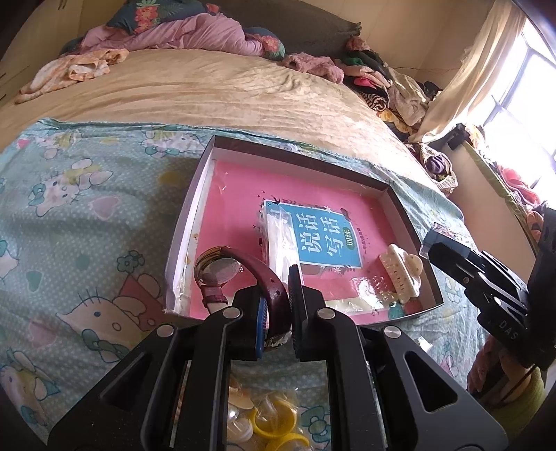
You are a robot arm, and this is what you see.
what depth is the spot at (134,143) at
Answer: About 0.246 m.
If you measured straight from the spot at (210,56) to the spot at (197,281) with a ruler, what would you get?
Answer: approx 1.117 m
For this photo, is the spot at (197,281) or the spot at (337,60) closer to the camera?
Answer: the spot at (197,281)
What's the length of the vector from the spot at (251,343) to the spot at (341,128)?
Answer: Just about 0.625 m.
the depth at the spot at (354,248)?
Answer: The spot at (354,248) sits about 0.255 m away.
